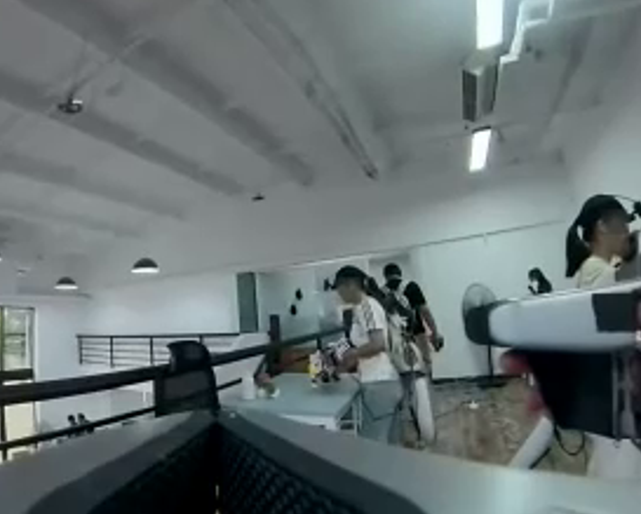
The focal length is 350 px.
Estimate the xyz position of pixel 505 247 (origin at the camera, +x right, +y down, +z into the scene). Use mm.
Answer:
(3020, -137, 5741)

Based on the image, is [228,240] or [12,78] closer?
[12,78]

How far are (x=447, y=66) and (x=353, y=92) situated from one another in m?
1.043

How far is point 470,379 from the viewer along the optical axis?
5651mm

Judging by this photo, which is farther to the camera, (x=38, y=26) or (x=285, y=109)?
(x=285, y=109)

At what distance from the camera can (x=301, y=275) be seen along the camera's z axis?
24.752 feet

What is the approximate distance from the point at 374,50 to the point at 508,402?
435.0 centimetres

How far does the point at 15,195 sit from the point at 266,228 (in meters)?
4.719

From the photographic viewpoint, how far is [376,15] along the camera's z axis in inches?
107.40

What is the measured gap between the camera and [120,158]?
456.4cm

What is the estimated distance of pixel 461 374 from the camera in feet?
18.726

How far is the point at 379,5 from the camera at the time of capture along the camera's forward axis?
8.595ft

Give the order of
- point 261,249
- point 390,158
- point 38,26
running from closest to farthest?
point 38,26 < point 390,158 < point 261,249

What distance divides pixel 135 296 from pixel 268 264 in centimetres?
321.3

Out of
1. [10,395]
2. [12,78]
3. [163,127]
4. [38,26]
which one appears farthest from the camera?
[163,127]

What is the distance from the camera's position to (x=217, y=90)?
3.551 metres

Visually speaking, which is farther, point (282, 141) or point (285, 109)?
point (282, 141)

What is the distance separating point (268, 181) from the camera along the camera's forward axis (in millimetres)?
6613

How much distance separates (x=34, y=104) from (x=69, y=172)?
192.1cm

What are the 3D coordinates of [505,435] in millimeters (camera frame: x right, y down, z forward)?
(1881, 1713, 3278)

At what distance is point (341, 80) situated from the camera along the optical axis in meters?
3.513

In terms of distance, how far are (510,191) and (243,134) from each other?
4374mm

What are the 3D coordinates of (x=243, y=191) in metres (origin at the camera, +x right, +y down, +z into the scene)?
(-1.498, -1.311, 6.797)
